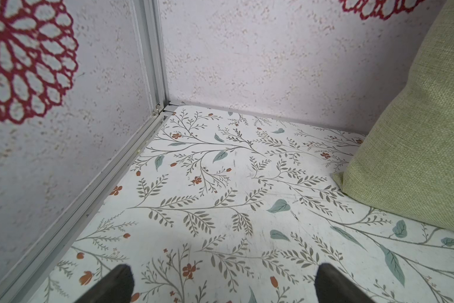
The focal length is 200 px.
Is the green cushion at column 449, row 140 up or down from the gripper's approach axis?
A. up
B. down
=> A
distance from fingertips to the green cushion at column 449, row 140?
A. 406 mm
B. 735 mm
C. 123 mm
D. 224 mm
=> D
